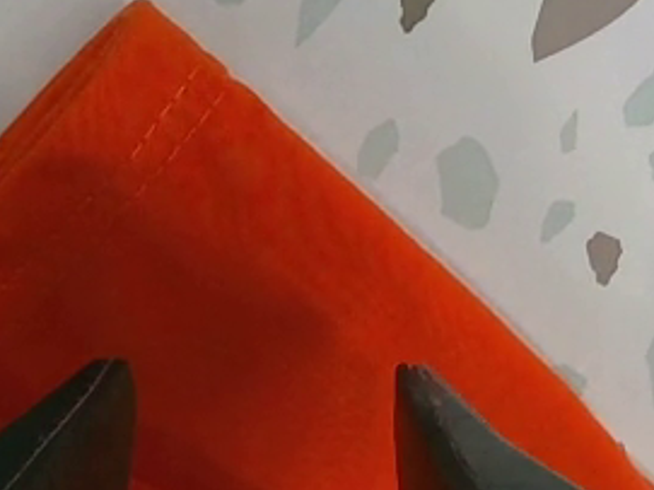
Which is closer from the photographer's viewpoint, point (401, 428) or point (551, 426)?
point (401, 428)

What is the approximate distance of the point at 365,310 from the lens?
0.18 m

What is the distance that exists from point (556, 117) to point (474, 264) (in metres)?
0.03

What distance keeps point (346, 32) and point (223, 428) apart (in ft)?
0.25

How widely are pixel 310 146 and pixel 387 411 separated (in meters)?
0.06

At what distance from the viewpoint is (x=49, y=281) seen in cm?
15.7

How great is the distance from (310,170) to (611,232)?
0.07 m

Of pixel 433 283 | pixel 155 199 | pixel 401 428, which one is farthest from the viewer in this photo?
pixel 433 283

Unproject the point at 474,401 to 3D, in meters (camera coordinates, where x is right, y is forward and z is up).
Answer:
(0.029, 0.187, -0.031)

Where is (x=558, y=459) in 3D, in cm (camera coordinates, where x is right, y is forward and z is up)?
(4.7, 19.4, -4.4)

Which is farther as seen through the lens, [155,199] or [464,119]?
[464,119]

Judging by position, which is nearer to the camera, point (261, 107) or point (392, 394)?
point (261, 107)

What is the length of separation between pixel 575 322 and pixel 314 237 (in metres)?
0.06

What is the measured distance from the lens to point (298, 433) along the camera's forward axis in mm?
180

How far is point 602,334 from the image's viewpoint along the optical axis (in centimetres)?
19.9

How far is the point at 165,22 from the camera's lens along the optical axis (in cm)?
15.5

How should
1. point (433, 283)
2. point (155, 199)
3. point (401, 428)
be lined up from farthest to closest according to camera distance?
1. point (433, 283)
2. point (155, 199)
3. point (401, 428)

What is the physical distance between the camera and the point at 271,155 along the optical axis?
165mm

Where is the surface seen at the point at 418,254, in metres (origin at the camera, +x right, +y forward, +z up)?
(0.017, 0.178, -0.002)

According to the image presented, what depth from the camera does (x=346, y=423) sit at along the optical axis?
0.601 feet

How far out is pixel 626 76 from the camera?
19.2 cm

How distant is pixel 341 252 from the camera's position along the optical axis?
175mm
